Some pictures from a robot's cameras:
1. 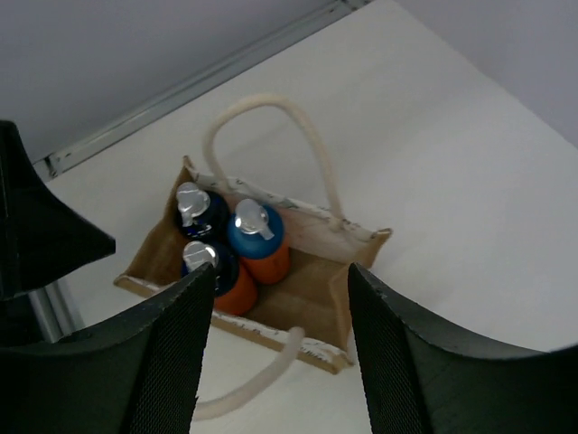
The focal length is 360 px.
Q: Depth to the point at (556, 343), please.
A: 41 centimeters
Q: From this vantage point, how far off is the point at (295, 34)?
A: 66 centimeters
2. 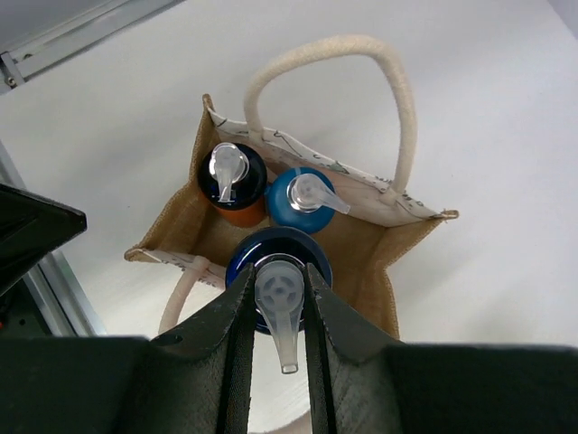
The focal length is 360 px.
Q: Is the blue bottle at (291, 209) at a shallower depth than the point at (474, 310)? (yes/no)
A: yes
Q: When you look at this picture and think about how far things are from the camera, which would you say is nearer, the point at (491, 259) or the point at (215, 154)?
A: the point at (215, 154)
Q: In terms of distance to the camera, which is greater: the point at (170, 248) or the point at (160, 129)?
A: the point at (160, 129)
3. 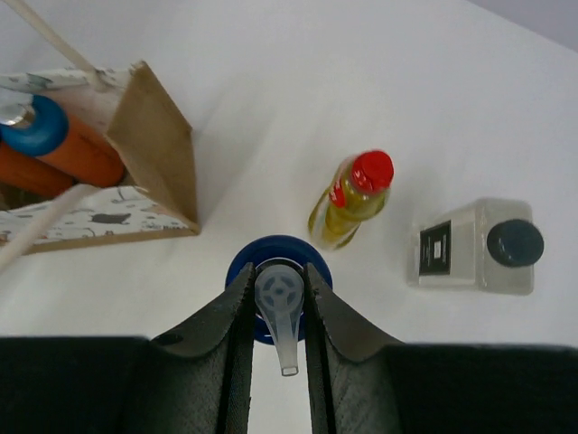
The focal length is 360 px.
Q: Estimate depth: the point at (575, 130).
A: 46 centimeters
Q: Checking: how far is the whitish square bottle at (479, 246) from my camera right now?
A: 27 centimeters
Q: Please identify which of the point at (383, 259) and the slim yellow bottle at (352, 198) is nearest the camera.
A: the slim yellow bottle at (352, 198)
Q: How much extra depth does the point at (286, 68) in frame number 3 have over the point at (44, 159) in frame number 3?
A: 15 centimeters
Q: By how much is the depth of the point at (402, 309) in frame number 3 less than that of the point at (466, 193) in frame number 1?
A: 7 centimeters
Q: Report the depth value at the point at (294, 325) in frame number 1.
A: 43 centimeters
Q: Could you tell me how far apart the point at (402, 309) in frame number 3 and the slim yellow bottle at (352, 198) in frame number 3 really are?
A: 21 centimeters
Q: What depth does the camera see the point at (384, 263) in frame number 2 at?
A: 28 centimeters
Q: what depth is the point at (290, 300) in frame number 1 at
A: 44 centimeters
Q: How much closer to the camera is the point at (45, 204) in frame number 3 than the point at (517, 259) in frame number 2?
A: 14 centimeters
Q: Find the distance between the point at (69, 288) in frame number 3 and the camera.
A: 42 centimeters
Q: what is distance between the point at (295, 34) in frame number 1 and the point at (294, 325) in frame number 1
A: 53 centimeters
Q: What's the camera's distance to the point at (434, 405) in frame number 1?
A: 6 centimeters
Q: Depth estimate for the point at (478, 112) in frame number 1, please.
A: 54 centimeters
